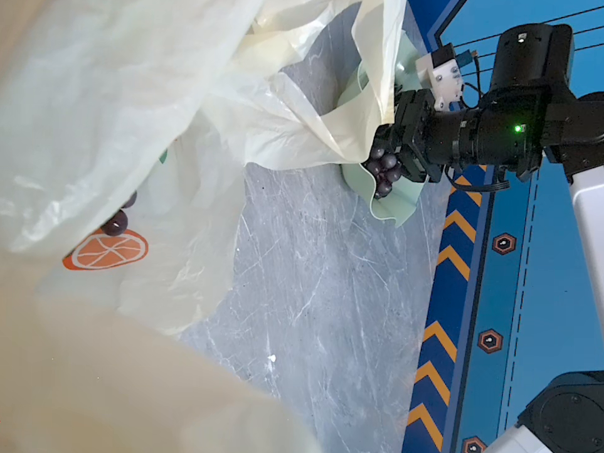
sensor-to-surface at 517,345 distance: 83.8cm
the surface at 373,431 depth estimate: 67.9cm
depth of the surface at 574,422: 38.8cm
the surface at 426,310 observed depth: 86.0cm
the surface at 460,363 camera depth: 86.6cm
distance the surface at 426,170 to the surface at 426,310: 39.5cm
